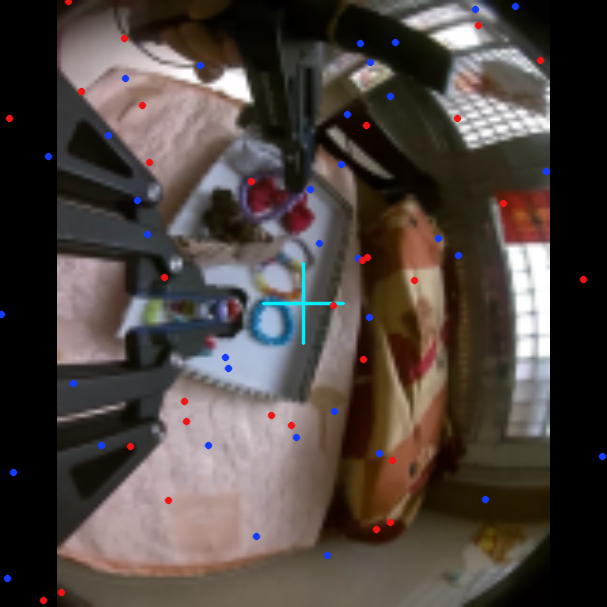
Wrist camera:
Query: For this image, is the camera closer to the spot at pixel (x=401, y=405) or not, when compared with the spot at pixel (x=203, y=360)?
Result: No
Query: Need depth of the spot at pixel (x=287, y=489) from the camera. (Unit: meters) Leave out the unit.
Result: 0.277
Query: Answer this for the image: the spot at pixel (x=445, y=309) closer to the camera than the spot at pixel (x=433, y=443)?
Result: No
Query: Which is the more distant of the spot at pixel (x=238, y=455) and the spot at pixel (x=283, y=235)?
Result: spot at pixel (x=283, y=235)
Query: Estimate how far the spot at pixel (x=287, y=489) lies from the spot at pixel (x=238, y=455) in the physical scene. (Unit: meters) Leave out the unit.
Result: 0.114
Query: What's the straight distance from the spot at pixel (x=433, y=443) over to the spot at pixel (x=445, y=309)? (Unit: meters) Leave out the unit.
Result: 0.304
